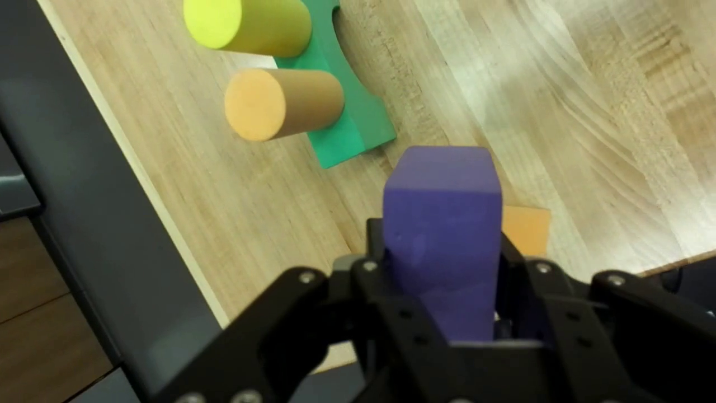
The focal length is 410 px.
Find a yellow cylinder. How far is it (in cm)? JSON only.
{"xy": [251, 25], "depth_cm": 21.5}
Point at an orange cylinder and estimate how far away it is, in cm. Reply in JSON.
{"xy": [286, 104], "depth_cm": 20.7}
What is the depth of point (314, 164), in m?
0.384
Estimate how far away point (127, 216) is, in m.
2.063
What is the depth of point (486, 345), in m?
0.095
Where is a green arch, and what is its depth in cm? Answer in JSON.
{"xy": [358, 126], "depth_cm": 28.2}
